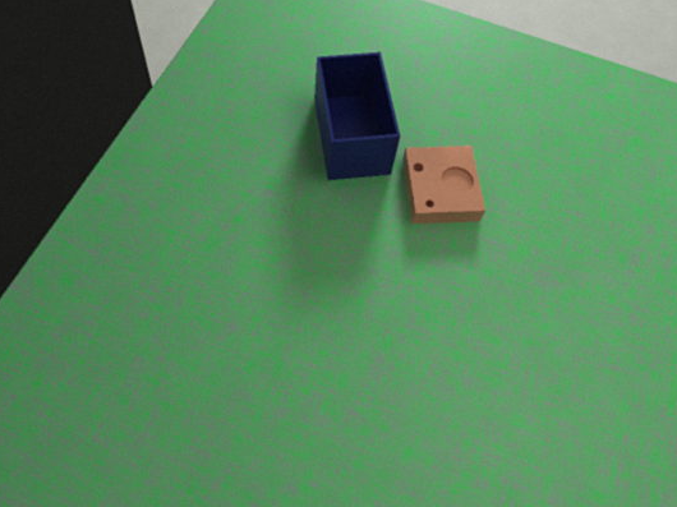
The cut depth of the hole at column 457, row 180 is 0.2in.
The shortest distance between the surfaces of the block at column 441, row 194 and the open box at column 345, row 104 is 0.6in.
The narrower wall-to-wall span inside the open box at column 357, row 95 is 2.7in.
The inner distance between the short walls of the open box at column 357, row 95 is 4.4in.
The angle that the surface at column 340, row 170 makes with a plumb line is 0°.
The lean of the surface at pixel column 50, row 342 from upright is 90°.
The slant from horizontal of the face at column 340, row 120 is 0°.
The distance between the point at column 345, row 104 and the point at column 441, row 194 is 6.8in.
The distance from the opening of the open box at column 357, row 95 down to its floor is 2.9in.
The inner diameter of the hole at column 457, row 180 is 1.4in.
